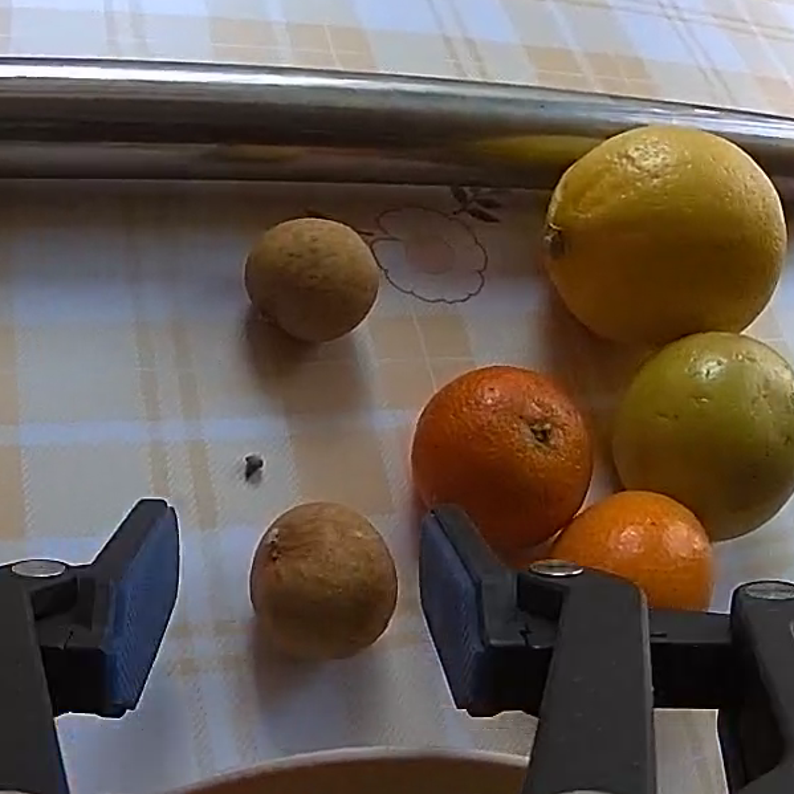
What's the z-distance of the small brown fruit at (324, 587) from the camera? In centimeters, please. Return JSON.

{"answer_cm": 16.9}

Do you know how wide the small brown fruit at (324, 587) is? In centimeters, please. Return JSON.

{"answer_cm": 2.7}

